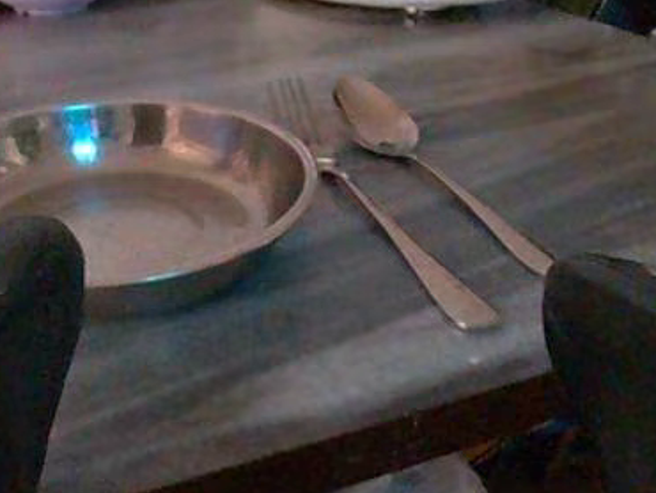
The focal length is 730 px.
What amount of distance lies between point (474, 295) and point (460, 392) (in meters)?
0.04

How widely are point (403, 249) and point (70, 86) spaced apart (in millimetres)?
269

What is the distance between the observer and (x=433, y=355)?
241 millimetres

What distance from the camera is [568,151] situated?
39.1 centimetres

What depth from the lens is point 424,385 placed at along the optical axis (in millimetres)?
233

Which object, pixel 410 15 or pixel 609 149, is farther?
pixel 410 15

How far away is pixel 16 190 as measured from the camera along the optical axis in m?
0.29

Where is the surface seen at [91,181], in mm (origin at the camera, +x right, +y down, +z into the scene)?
(-105, -28, 309)

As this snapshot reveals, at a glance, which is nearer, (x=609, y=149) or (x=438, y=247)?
(x=438, y=247)

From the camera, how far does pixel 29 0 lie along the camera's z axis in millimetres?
574

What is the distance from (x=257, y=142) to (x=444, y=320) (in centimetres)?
11.6

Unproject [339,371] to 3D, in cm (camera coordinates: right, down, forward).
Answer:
(0.3, 4.0, 23.1)

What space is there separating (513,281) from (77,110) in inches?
7.98

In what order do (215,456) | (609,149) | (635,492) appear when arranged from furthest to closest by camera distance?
(609,149) → (215,456) → (635,492)

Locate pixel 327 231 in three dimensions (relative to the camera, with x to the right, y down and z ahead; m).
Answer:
(-0.001, -0.006, 0.301)

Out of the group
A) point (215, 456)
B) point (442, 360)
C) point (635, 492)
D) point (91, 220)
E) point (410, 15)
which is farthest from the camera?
point (410, 15)

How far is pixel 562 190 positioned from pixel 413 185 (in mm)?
71

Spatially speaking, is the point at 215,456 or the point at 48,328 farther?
the point at 215,456

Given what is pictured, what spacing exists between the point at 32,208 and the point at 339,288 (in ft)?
0.43

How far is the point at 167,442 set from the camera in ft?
0.66

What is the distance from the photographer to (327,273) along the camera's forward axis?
27.5 centimetres

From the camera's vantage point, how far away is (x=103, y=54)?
0.51 metres

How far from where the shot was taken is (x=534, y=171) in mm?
368
